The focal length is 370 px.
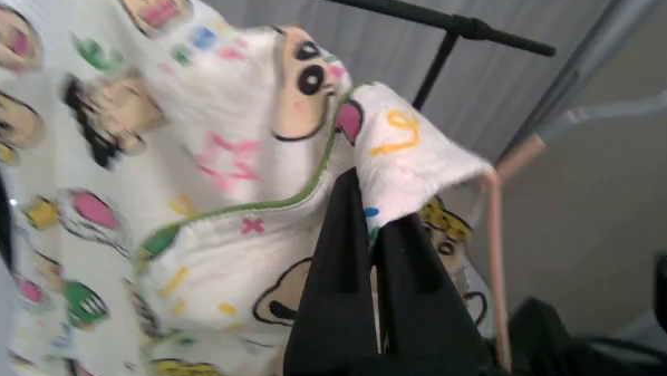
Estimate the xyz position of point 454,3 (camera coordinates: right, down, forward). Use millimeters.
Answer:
(437, -665, 1305)

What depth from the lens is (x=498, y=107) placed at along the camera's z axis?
1.79 metres

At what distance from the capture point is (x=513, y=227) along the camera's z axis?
1.67 metres

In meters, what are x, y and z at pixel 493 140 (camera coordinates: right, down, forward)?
(0.869, -0.259, 1.964)

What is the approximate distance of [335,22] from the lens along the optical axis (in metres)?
1.22

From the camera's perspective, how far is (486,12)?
4.494 ft

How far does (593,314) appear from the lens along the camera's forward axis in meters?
1.39

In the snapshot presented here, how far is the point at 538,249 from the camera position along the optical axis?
158.4 centimetres

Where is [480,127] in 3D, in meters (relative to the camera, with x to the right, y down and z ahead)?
(0.752, -0.308, 1.855)

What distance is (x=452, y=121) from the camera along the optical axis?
68.68 inches

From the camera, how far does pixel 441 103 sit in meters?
1.63

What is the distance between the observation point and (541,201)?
156.2 centimetres
